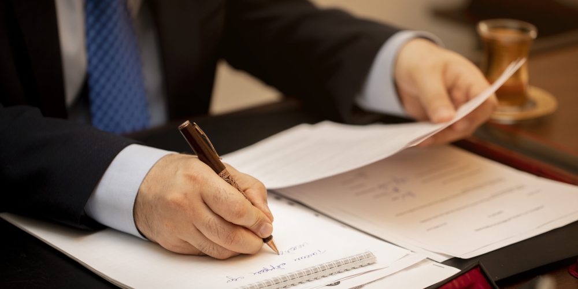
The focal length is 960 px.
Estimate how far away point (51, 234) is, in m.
0.745
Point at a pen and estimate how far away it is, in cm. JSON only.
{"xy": [212, 160], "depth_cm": 71.2}
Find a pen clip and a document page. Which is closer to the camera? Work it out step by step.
Pen clip: at (206, 139), depth ~ 76.3 cm
Document page: at (338, 145), depth ~ 87.2 cm
Compare the depths: 76.3 < 87.2
Closer: pen clip
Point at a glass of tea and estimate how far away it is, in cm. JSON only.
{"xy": [504, 54], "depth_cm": 99.5}
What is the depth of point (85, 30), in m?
0.995
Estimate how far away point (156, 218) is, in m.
0.711
